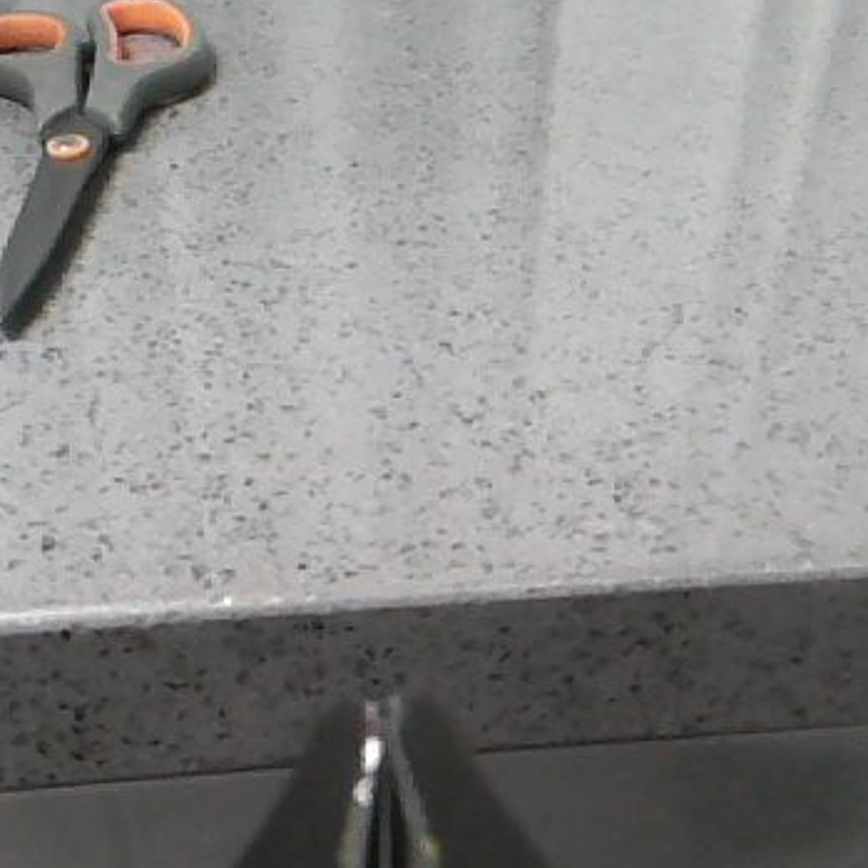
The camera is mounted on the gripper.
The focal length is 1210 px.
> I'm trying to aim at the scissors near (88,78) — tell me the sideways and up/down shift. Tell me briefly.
Just 8.6 cm left and 4.8 cm up.
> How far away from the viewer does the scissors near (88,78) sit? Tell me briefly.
37.1 cm.
